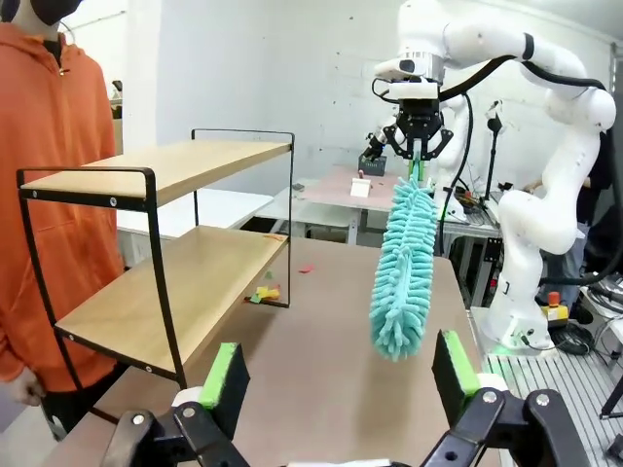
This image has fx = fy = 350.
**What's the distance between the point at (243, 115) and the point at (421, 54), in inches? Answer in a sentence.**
The distance separating the point at (243, 115) and the point at (421, 54) is roughly 104.8 inches.

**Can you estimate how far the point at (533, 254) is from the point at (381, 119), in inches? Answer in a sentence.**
The point at (381, 119) and the point at (533, 254) are 111.1 inches apart.

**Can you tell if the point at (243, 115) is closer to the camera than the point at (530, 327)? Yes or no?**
No.

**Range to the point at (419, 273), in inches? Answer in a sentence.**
The point at (419, 273) appears at a camera distance of 16.0 inches.

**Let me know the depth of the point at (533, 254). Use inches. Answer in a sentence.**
From where the picture was taken, the point at (533, 254) is about 30.2 inches away.

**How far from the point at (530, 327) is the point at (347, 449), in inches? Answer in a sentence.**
A string stretched from the point at (347, 449) to the point at (530, 327) would measure 25.7 inches.

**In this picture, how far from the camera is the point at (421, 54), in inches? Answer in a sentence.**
The point at (421, 54) appears at a camera distance of 20.7 inches.

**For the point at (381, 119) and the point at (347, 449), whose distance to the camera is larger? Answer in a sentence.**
Between the point at (381, 119) and the point at (347, 449), the more distant from the lens is the point at (381, 119).

